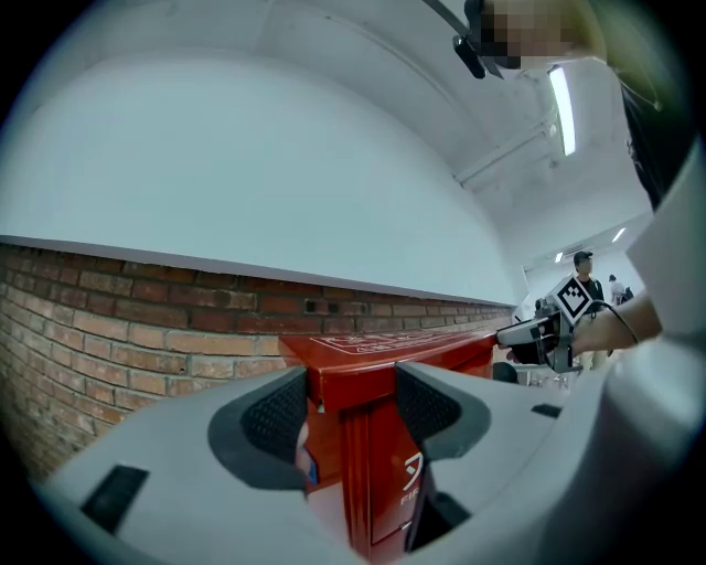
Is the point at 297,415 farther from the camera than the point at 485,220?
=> No.
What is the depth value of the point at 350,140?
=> Looking through the camera, the point at 350,140 is about 24.7 inches away.
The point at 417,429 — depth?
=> The camera is separated from the point at 417,429 by 3.2 inches.
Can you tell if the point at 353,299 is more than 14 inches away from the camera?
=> Yes.
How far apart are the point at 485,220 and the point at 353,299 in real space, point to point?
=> The distance from the point at 485,220 to the point at 353,299 is 96.3 inches.
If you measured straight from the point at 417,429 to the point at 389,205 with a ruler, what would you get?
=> distance from the point at 417,429 to the point at 389,205 is roughly 27.1 inches
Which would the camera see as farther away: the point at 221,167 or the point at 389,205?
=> Of the point at 221,167 and the point at 389,205, the more remote from the camera is the point at 389,205.
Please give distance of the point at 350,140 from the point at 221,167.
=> A straight line from the point at 350,140 to the point at 221,167 would be 22.7 inches long.
